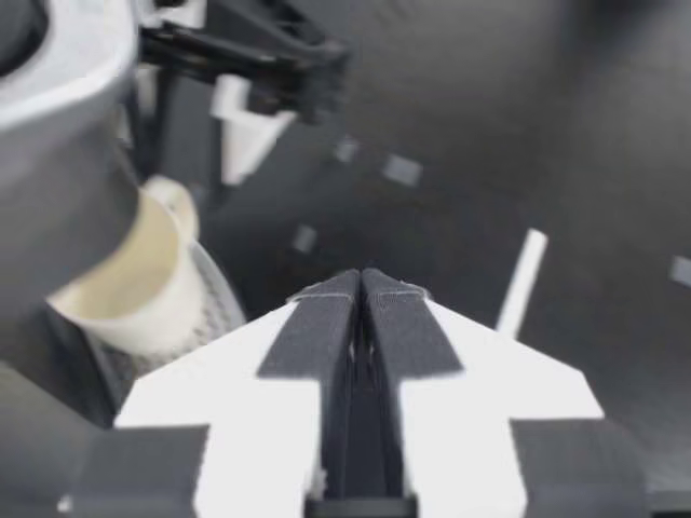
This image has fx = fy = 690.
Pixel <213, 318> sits 424 millimetres from the camera.
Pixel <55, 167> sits 205 millimetres from the camera.
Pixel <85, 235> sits 244 millimetres from the camera.
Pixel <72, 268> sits 247 millimetres from the camera.
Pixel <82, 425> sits 330 millimetres from the camera.
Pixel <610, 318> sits 460 millimetres from the camera.
